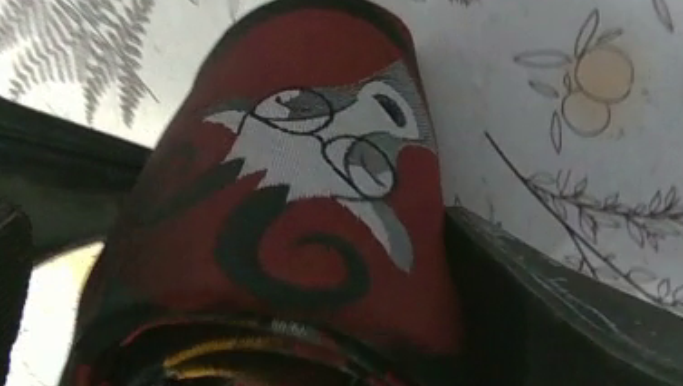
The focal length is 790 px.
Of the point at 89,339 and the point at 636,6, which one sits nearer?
the point at 89,339

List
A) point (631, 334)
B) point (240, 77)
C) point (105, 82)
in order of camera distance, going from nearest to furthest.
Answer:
point (631, 334), point (240, 77), point (105, 82)

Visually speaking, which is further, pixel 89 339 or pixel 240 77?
pixel 240 77

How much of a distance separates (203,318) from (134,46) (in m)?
0.133

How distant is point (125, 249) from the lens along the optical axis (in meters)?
0.114

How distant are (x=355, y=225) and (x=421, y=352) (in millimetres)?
19

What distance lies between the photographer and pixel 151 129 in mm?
218

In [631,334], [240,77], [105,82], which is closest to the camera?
[631,334]

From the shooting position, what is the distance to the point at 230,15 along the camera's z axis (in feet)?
0.625

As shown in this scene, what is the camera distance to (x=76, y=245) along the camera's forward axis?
0.558ft

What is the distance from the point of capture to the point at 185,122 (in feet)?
0.436

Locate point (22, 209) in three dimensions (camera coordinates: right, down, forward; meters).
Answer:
(-0.059, 0.003, 0.139)

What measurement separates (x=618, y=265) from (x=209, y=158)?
77 mm

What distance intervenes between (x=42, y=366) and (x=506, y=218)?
196mm

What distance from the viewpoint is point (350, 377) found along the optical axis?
116 mm

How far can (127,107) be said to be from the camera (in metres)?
0.222

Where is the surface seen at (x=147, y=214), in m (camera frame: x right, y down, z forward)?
(-0.030, 0.003, 0.117)

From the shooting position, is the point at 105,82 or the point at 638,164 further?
the point at 105,82

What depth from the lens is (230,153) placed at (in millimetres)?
120

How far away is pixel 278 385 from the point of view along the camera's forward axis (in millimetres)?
110

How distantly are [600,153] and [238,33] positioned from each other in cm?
7.1

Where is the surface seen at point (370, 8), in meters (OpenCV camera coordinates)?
(0.005, -0.037, 0.156)

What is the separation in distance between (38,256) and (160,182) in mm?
62
